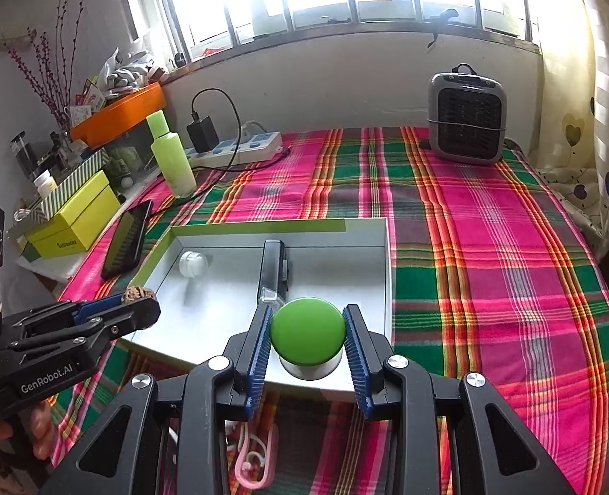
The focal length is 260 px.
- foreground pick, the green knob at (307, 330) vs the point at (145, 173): green knob at (307, 330)
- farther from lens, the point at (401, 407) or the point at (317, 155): point at (317, 155)
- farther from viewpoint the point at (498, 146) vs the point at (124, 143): point at (124, 143)
